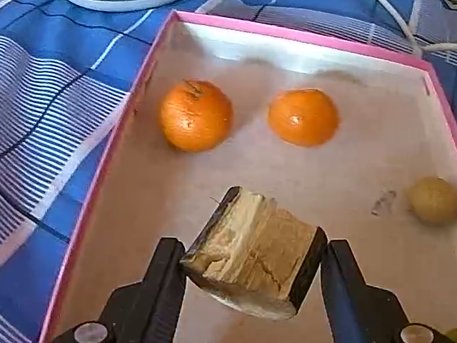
Of the dark rind @ (255, 251) or the pale round fruit @ (435, 200), which one would someone be wrong to call the one on the right in this photo? Format: JSON Answer: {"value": "the dark rind"}
If I tell you to grab whichever is farther right in the image, which do you take, the dark rind @ (255, 251) or the pale round fruit @ (435, 200)? Format: JSON Answer: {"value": "the pale round fruit"}
Dragging both straight at the camera, does the pale round fruit @ (435, 200) reach it after the dark rind @ (255, 251)? Format: JSON Answer: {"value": "yes"}
If the two were slid sideways, each keeping its distance from the camera, until they overlapped in the picture, which of the pale round fruit @ (435, 200) or the dark rind @ (255, 251) would be partly hidden? Format: JSON Answer: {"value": "the pale round fruit"}
